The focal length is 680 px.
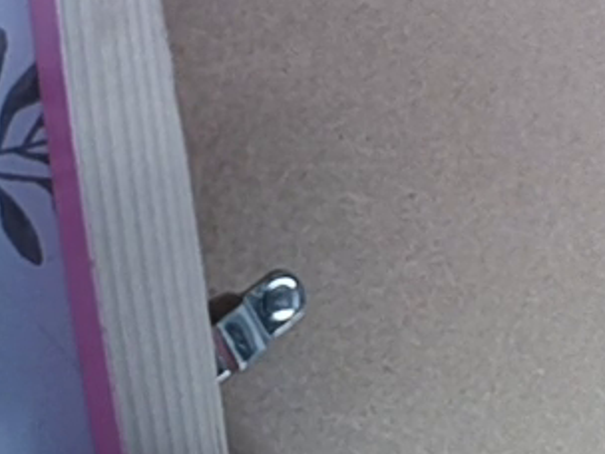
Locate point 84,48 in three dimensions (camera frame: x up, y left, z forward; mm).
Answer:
(24, 28, 84)

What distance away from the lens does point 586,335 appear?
14.0cm

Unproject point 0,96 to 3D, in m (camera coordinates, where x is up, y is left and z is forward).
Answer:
(0.019, 0.043, 0.090)

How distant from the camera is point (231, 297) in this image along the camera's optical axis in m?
0.10

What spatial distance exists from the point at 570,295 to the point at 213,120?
85mm

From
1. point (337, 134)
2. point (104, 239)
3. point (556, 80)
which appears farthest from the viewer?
point (556, 80)

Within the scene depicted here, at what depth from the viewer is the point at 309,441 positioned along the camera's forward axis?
0.351ft

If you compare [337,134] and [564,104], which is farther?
[564,104]

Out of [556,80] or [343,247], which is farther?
[556,80]

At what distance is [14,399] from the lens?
0.297ft

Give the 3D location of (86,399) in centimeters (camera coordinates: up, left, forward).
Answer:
(-2.6, 3.2, 9.5)

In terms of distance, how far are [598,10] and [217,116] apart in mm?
100

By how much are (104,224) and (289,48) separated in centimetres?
4.3

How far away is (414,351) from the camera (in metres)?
0.12

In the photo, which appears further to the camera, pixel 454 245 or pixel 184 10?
pixel 454 245

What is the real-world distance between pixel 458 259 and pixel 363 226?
0.071 feet

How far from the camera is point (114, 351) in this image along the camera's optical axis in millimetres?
85

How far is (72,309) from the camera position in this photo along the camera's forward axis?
0.09 m

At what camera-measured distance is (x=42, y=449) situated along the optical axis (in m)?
0.09

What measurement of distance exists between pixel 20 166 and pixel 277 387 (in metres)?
0.05

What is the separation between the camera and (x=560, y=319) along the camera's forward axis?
0.14 metres

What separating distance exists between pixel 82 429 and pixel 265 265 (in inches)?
1.48

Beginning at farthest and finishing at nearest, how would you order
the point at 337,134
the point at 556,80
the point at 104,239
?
the point at 556,80 → the point at 337,134 → the point at 104,239
